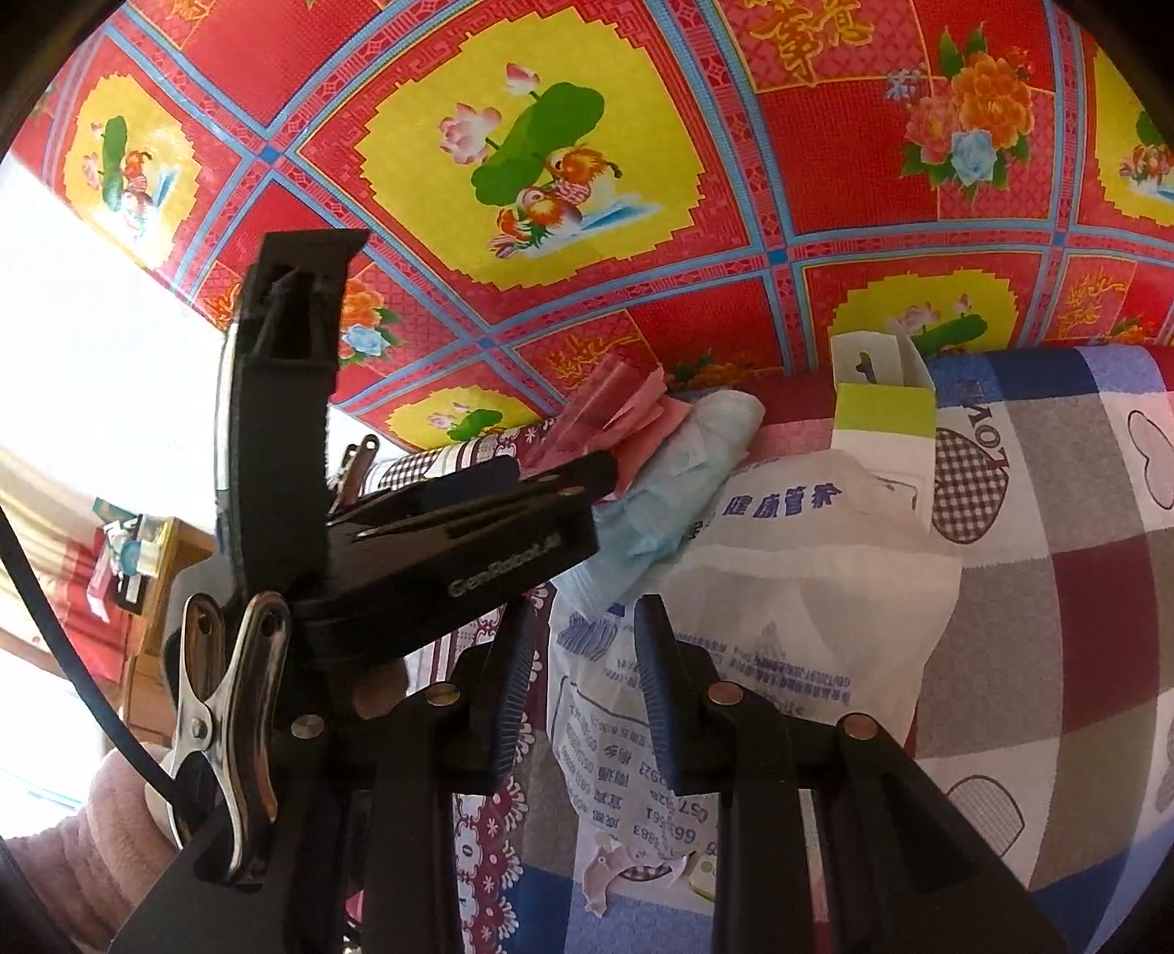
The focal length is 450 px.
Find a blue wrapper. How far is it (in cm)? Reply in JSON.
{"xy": [683, 478], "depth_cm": 17.8}
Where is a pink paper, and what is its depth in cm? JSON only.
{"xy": [624, 419], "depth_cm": 19.9}
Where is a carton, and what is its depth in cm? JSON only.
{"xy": [885, 393], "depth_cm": 14.0}
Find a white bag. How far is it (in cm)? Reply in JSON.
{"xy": [793, 588], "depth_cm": 11.3}
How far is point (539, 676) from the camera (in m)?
0.222
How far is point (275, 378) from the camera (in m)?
0.078
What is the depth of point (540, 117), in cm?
10.9
